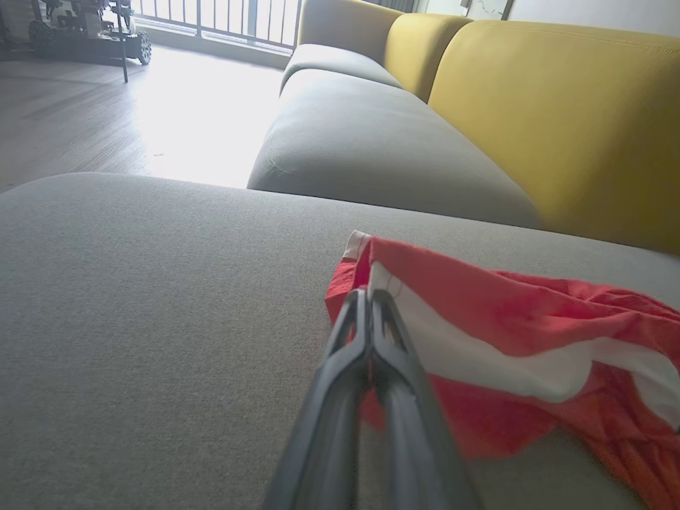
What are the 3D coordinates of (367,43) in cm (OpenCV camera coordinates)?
(16.8, -133.8, 211.9)

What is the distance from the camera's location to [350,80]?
1240 millimetres

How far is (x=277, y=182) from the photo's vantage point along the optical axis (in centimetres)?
59.6

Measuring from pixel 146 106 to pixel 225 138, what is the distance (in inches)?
18.16

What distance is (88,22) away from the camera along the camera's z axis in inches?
78.31

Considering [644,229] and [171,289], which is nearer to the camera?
[171,289]

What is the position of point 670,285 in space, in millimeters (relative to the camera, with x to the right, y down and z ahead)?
(411, 39, 392)

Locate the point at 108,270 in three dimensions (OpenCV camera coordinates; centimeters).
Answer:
(-18.1, 1.2, 27.9)

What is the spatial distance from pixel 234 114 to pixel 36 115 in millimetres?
762

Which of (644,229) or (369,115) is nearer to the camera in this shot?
(644,229)

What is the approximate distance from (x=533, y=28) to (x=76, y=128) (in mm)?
1528

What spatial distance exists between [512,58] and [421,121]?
0.893ft

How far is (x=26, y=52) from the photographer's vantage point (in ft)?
6.354

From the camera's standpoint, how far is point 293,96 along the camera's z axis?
3.070 ft

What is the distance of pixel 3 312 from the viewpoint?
238 mm

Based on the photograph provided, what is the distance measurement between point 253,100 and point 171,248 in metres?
1.900

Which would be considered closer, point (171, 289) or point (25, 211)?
point (171, 289)

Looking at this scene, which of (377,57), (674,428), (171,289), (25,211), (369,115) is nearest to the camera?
(674,428)

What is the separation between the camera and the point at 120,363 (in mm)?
219

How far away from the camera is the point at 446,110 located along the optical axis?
3.834ft

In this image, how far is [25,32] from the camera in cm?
192.5

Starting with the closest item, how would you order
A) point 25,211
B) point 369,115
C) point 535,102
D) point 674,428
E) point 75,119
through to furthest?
point 674,428
point 25,211
point 535,102
point 369,115
point 75,119

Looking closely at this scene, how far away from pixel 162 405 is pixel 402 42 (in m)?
1.982
